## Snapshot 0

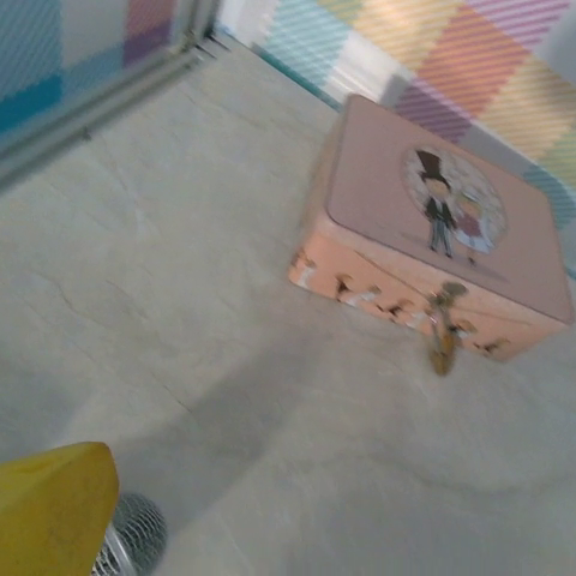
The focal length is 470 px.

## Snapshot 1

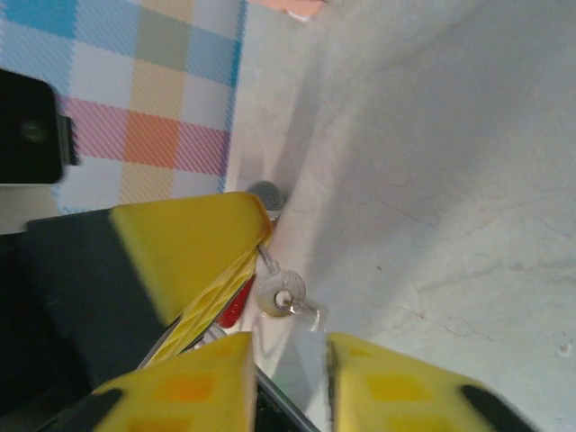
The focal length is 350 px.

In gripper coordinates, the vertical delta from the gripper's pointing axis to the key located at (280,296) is 0.4 cm up.
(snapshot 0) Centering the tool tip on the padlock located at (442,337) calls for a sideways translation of 8.3 cm right.
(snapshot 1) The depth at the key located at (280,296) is 10.7 cm.
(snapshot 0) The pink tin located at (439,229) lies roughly 32.0 cm from the fingertips.
